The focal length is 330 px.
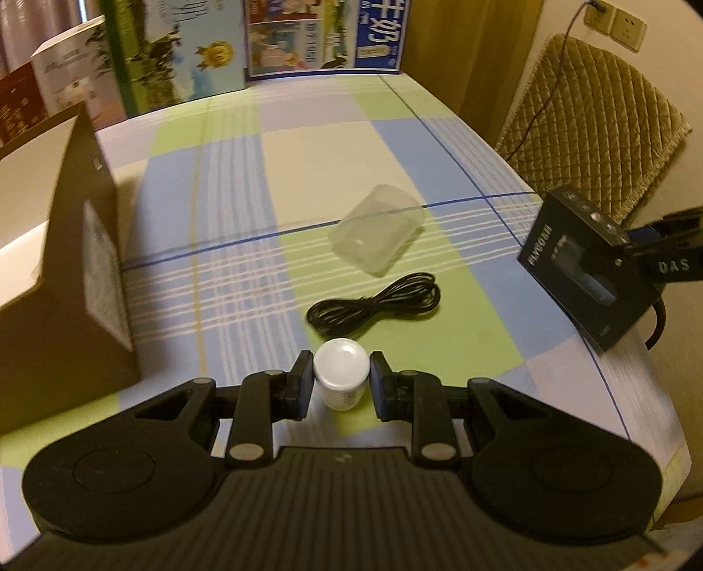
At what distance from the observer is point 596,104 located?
48.3cm

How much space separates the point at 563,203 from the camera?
209 millimetres

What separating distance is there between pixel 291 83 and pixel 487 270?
42.7 centimetres

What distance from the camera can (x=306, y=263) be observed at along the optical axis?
0.256m

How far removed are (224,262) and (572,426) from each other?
249mm

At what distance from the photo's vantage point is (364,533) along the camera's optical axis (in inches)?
1.58

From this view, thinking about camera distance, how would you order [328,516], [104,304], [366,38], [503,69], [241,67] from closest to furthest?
[328,516] < [104,304] < [241,67] < [366,38] < [503,69]

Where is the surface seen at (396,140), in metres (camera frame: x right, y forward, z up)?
(0.065, 0.373, 0.170)

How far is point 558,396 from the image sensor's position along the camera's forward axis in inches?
7.76

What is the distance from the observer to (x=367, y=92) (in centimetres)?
45.4

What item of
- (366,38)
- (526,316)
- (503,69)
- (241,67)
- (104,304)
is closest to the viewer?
(104,304)

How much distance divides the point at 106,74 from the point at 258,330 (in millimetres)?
455

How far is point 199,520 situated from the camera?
0.039 metres

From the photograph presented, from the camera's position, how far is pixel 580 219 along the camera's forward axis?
198mm

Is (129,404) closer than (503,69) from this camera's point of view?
Yes

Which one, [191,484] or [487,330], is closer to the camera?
[191,484]

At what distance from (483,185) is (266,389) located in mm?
335

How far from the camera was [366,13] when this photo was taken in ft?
1.340

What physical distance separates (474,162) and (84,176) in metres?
0.408

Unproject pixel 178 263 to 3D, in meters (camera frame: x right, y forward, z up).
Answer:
(-0.137, 0.247, 0.013)

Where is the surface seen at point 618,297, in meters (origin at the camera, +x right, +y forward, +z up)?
(0.211, 0.185, -0.014)

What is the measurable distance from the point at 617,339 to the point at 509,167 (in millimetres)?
261

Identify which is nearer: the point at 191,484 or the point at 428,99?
the point at 191,484
